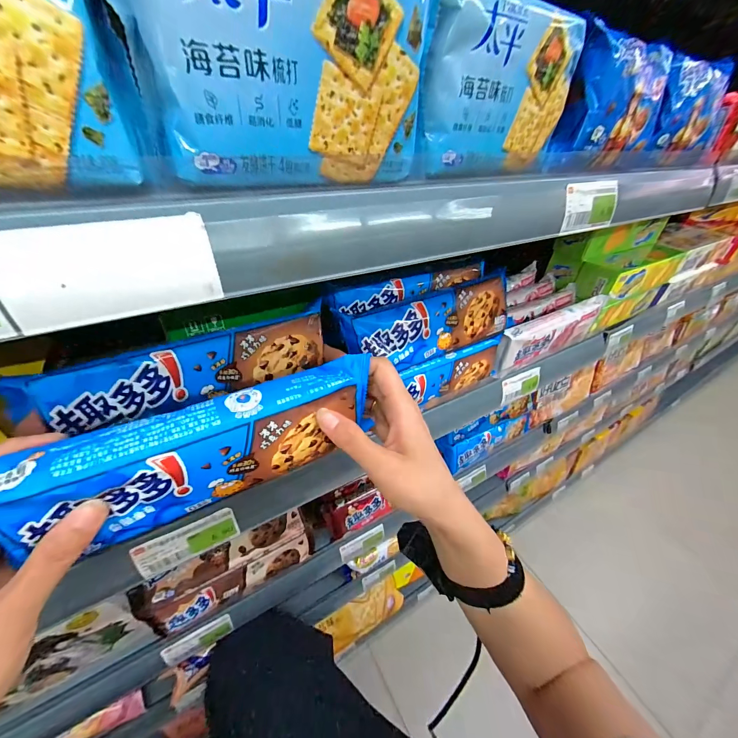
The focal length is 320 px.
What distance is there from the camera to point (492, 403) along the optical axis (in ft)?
1.505

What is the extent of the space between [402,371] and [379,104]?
0.224 meters

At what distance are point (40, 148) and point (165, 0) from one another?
2.84 inches

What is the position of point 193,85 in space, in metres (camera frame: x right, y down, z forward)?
(-0.072, -0.116, 0.132)

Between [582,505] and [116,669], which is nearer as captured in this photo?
[116,669]

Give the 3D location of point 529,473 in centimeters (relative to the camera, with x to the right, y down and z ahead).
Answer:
(44.1, 28.7, 89.0)

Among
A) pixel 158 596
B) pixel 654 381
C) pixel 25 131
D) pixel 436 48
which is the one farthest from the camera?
pixel 654 381

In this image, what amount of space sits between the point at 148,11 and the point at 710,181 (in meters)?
0.576

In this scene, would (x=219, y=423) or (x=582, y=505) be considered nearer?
(x=219, y=423)

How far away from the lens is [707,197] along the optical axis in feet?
1.293

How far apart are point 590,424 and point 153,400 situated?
1.109 meters

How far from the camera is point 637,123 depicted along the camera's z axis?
0.280 metres

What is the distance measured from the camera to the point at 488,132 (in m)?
0.216

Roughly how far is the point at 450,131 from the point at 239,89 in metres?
0.127

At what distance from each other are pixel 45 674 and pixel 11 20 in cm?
54.6

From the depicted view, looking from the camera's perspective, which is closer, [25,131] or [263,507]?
[25,131]

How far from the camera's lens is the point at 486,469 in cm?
63.8

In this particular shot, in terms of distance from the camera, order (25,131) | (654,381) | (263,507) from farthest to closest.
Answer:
1. (654,381)
2. (263,507)
3. (25,131)

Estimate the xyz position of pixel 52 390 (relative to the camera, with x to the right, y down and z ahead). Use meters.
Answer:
(-0.205, 0.014, 0.210)

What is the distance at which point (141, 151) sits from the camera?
0.462 feet

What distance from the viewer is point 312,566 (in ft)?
1.600

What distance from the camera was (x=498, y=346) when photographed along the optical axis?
415 mm

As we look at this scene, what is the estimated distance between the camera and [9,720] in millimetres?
338
